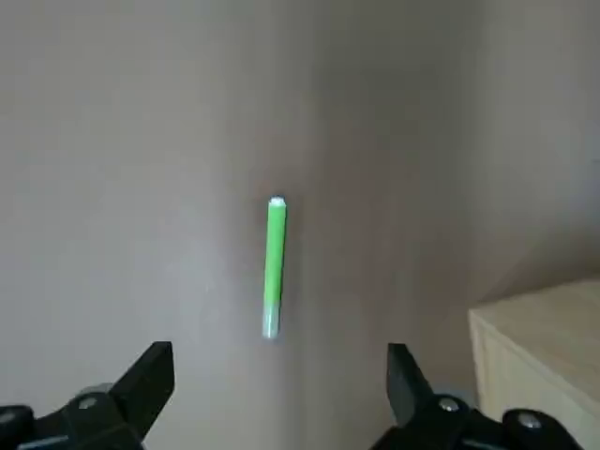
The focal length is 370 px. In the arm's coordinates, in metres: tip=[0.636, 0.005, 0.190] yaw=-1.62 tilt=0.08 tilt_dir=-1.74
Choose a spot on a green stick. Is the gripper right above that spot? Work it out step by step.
Green stick: pixel (274, 266)
Going straight down, the gripper lands at: (280, 257)
Offset right in the image ~ -0.006 m
Offset up in the image ~ -0.008 m
Image right, in the arm's axes = (cos(yaw), sin(yaw)) = (cos(-1.62), sin(-1.62)) = (-0.049, -0.999)
Image up, in the arm's axes = (-sin(yaw), cos(yaw)) = (0.999, -0.049)
Move = offset right * image right + offset up * image up = -0.006 * (-0.049, -0.999) + (-0.008) * (0.999, -0.049) = (-0.008, 0.006) m
Target = tip + move = (0.636, 0.005) + (-0.008, 0.006) = (0.628, 0.011) m
Distance to move = sqrt((-0.008)**2 + 0.006**2) = 0.010 m
Lined up (within 0.02 m)? 0.010 < 0.02, so yes
